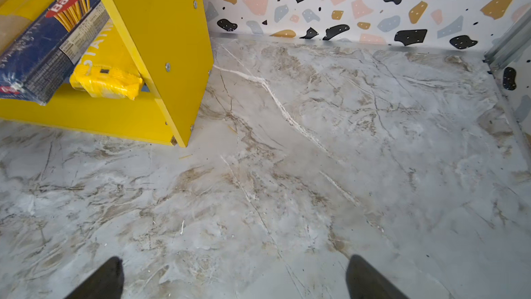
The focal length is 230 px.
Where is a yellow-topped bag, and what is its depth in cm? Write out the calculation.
Position in the image: (106, 73)
Endpoints: (87, 49), (141, 87)
Apparent span = sqrt((141 - 87)^2 + (87 - 49)^2) = 66 px
Real span ≈ 7.4 cm
Depth = focal length * real span / apparent span = 230 * 7.4 / 66 = 25.8 cm
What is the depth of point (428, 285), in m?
0.274
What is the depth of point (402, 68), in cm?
44.3
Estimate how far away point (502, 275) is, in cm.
27.4
